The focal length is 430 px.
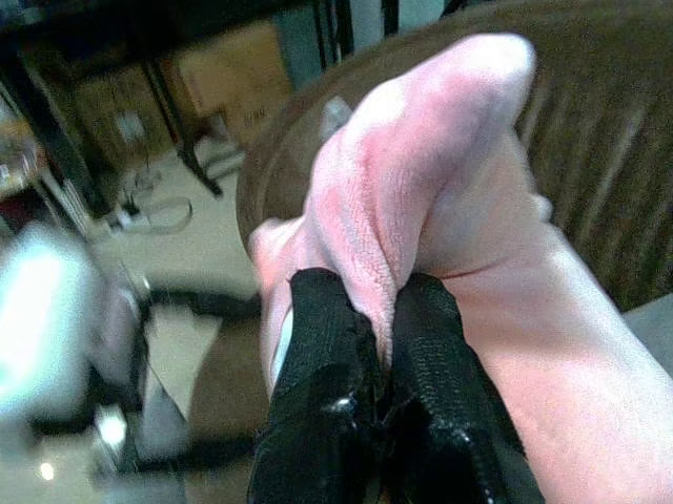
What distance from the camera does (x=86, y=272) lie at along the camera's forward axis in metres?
0.129

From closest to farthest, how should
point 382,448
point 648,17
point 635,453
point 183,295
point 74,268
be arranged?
point 382,448 < point 635,453 < point 74,268 < point 183,295 < point 648,17

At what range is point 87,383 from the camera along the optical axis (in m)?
0.129

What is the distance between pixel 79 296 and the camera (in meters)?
0.124

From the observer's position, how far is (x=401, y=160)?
0.234 feet

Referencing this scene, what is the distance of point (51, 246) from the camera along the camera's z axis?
0.408 feet

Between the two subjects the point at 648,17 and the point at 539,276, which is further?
the point at 648,17

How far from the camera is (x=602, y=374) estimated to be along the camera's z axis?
0.106 meters

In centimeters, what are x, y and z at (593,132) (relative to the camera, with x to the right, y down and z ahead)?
(28.5, -13.0, 47.3)

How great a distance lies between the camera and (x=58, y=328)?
11.6cm

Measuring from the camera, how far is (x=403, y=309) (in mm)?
72

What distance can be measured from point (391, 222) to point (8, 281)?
0.109 metres

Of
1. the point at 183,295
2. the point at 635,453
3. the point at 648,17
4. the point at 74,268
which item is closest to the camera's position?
the point at 635,453

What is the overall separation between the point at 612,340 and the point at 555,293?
2.0cm

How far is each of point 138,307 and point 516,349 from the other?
13.7 centimetres

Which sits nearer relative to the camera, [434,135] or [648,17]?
[434,135]

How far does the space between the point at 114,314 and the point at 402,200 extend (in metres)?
0.114

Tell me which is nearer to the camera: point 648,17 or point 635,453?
point 635,453

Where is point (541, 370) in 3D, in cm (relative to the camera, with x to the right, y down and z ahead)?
(5.1, 3.0, 10.6)

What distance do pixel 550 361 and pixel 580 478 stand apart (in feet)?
0.085

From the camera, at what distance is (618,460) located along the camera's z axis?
98 mm

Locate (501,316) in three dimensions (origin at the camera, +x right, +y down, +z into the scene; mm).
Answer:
(41, 17, 107)
